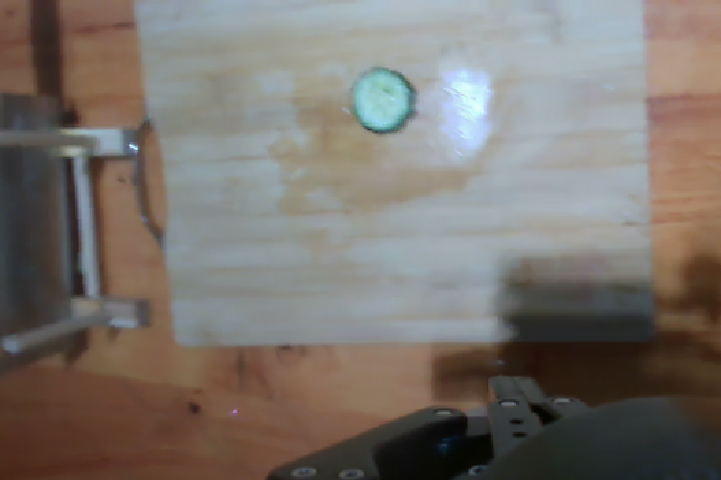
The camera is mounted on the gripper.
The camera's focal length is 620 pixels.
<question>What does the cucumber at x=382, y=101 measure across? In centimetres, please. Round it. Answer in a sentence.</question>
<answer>Side to side, the width of the cucumber at x=382, y=101 is about 4 cm.</answer>
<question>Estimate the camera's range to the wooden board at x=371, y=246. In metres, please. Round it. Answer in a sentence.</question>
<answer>The wooden board at x=371, y=246 appears at a camera distance of 0.42 m.</answer>
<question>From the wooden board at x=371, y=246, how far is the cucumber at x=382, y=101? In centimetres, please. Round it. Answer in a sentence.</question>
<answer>distance from the wooden board at x=371, y=246 to the cucumber at x=382, y=101 is roughly 10 cm</answer>
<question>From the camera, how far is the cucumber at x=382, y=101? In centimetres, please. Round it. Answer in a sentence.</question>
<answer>The z-distance from the camera to the cucumber at x=382, y=101 is 39 cm.</answer>
